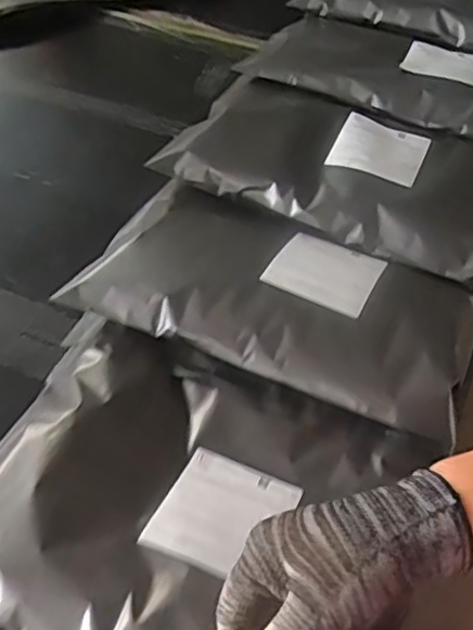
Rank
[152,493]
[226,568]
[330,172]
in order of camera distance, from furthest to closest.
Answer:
1. [330,172]
2. [152,493]
3. [226,568]

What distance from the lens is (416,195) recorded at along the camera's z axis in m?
0.697

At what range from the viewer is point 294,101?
810mm

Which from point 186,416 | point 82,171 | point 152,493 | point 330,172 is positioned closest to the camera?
point 152,493

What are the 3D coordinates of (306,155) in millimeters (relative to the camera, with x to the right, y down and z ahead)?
(82, -185, 755)

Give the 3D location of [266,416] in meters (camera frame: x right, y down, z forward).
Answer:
(0.028, 0.093, 0.600)

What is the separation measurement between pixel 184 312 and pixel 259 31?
66.5cm

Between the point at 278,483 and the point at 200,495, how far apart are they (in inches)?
2.63

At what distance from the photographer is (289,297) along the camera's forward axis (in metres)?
0.615

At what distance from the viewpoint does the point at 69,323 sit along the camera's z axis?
735 mm

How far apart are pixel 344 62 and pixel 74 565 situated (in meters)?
0.691

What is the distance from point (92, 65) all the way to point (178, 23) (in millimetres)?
174

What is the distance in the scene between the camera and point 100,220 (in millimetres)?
831

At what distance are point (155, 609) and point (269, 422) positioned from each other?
0.187 m

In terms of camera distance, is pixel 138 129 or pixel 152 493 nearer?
pixel 152 493

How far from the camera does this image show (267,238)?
0.687 meters

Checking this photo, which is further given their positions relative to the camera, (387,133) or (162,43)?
(162,43)

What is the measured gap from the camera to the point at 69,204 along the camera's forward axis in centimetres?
85.2

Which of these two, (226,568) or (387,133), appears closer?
(226,568)

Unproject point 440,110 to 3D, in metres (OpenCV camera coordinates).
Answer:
(0.249, -0.250, 0.782)

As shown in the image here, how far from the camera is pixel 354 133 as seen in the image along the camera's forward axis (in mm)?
768

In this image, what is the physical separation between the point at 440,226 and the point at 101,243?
39.7 cm

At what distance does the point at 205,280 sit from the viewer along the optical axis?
0.631 meters
